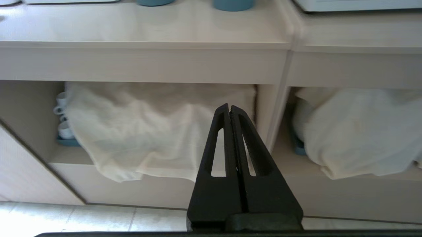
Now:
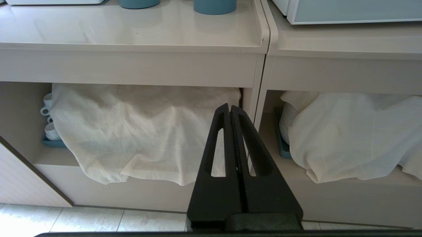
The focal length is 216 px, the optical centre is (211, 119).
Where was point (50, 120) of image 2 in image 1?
[64, 119]
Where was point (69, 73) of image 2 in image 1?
[90, 71]
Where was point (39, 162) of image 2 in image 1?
[53, 160]
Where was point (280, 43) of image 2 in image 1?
[305, 39]
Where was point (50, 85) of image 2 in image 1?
[63, 83]
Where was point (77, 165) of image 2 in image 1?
[91, 163]
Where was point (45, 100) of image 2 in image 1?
[59, 99]
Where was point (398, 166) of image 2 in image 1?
[414, 161]
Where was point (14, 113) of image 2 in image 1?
[30, 112]
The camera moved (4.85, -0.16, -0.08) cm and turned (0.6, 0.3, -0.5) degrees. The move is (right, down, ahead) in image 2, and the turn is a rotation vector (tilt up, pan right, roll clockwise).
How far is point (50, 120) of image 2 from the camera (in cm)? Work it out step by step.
Same point in image 1: (64, 119)
Lens distortion: small
Corrected for the turn = (64, 119) rotated by (-0.6, -0.3, 0.5) degrees = (62, 120)
Disparity in x = 62 - 50 = 12 px
Pixels from centre = 62 - 211 = -149 px
Depth = (focal length * move right - pixels from centre * move ahead) / disparity = (216 * 4.85 - (-149) * (-0.08)) / 12 = (1047.6 - 11.92) / 12 = 1035.68 / 12 = 86.3 cm
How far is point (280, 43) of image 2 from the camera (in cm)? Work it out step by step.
Same point in image 1: (305, 39)
Lens distortion: small
Corrected for the turn = (305, 39) rotated by (-0.6, -0.3, 0.5) degrees = (304, 43)
Disparity in x = 304 - 280 = 24 px
Pixels from centre = 304 - 211 = 93 px
Depth = (focal length * move right - pixels from centre * move ahead) / disparity = (216 * 4.85 - 93 * (-0.08)) / 24 = (1047.6 - (-7.44)) / 24 = 1055.04 / 24 = 44.0 cm
